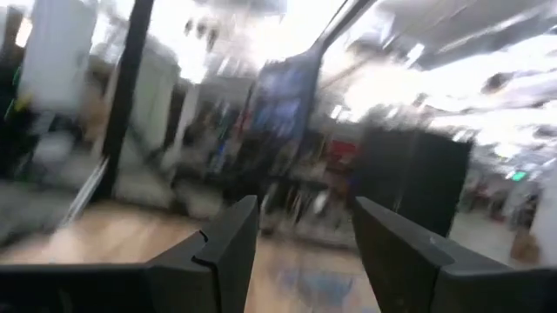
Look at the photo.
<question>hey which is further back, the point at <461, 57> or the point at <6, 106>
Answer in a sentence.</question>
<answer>The point at <461, 57> is more distant.</answer>
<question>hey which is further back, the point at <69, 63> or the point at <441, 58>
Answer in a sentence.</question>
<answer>The point at <441, 58> is more distant.</answer>
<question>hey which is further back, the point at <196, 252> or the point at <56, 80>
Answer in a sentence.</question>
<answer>The point at <56, 80> is more distant.</answer>
